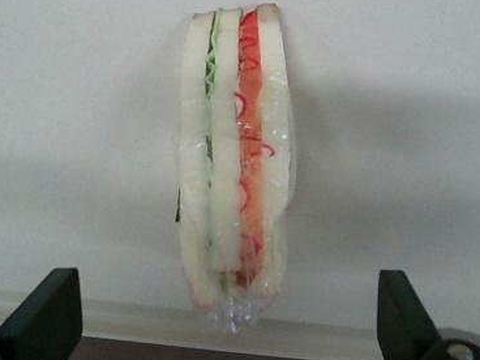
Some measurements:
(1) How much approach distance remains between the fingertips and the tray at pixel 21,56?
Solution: 0.127 m
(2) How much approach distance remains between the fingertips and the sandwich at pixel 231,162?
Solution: 0.055 m
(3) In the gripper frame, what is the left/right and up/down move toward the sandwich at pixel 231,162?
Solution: left: 0.004 m / up: 0.024 m
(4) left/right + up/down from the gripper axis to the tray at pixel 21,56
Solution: left: 0.125 m / up: 0.065 m
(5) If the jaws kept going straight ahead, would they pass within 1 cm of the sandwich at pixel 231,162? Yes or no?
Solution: no
